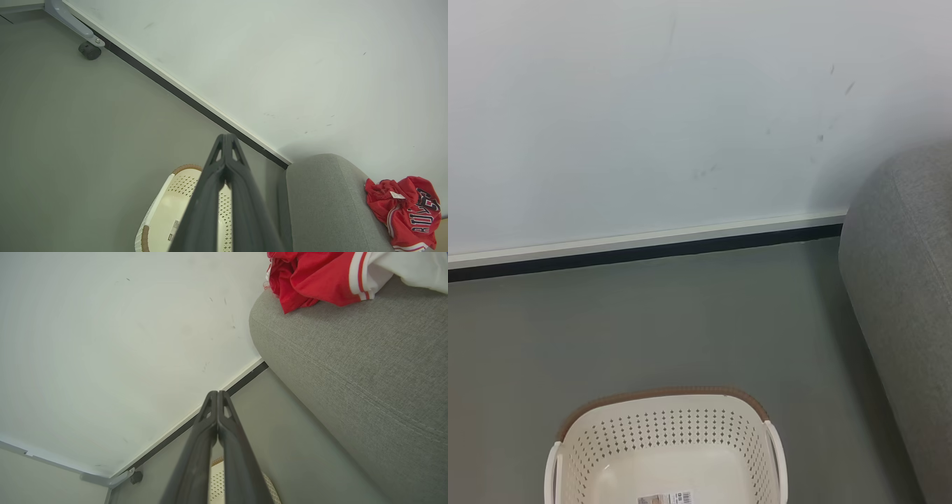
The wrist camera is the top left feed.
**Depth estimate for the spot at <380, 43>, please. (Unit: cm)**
50.5 centimeters.

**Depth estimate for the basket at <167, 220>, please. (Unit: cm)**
48.3 centimeters.

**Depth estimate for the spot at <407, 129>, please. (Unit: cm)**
68.0 centimeters.

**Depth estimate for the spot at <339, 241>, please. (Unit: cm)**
46.8 centimeters.

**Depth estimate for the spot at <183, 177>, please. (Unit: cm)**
47.5 centimeters.

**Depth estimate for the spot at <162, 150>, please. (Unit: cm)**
57.9 centimeters.

